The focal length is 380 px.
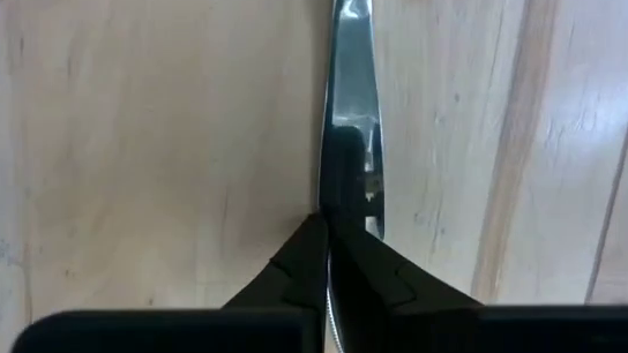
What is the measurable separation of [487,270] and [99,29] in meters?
0.115

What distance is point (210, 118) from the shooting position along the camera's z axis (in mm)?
84

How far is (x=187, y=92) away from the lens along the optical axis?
0.082 m

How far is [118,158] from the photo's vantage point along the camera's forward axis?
0.270ft

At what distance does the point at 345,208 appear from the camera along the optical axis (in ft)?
0.305

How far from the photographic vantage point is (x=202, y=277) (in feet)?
0.304

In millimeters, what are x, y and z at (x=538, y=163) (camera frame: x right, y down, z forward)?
(60, -4, 103)

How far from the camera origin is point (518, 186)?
0.103 metres

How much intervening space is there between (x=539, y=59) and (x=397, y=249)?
0.060m

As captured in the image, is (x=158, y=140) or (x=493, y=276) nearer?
(x=158, y=140)

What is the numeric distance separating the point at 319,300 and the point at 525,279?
0.079 m

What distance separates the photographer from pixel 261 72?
8.3 cm

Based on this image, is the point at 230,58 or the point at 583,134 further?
the point at 583,134

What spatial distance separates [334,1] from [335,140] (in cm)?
3.0

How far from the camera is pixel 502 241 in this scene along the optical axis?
4.19 inches

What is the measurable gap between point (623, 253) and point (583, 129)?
43 millimetres

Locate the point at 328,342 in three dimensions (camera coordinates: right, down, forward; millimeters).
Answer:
(4, 45, 104)

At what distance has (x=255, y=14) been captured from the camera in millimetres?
80

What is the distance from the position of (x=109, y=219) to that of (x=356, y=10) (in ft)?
0.242

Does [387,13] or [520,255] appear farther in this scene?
[520,255]

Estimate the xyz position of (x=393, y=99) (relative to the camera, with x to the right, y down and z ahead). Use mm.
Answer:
(19, -18, 89)
